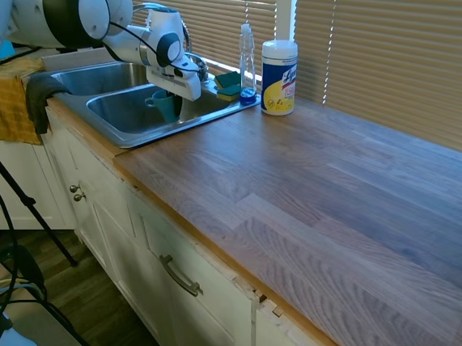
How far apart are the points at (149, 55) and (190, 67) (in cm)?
15.2
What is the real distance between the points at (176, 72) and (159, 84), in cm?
13.0
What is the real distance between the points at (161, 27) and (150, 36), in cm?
4.2
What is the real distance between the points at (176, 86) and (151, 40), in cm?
20.2
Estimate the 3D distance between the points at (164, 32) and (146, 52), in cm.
7.1
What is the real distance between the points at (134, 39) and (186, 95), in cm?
22.9
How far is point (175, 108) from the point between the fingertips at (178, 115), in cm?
3.5
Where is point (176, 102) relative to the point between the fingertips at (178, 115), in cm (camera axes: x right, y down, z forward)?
0.7, -3.5, -5.3
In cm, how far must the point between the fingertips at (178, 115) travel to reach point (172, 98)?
7.2
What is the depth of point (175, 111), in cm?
108.7
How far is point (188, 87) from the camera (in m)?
0.969
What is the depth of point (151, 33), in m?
0.818
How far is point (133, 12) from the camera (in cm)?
63.7
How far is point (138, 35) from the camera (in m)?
0.818
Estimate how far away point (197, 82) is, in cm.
96.9
